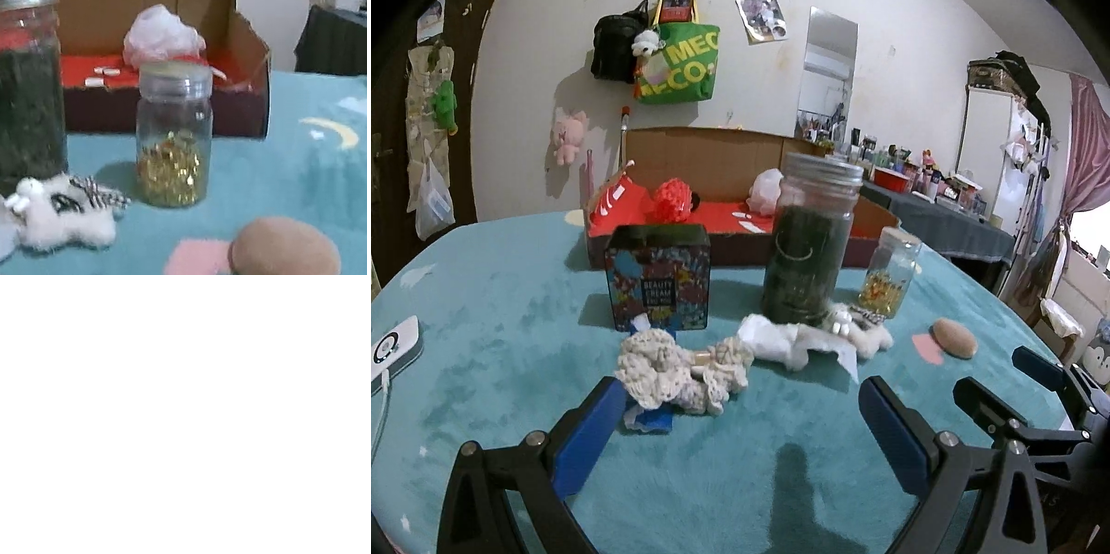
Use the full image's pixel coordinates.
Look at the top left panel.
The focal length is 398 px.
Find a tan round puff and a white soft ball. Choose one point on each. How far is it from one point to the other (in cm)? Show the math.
Tan round puff: pixel (285, 256), depth ≈ 17.6 cm
White soft ball: pixel (163, 36), depth ≈ 44.3 cm
Gap in the image plane ≈ 20.3 cm
Depth gap = 44.3 - 17.6 = 26.7 cm
Total distance = sqrt(gap in the image plane^2 + depth gap^2) = sqrt(20.3^2 + 26.7^2) = 33.5 cm
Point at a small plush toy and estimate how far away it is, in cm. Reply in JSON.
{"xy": [62, 214], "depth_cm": 19.8}
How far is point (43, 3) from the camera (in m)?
0.185
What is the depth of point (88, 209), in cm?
20.4
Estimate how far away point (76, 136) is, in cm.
31.1
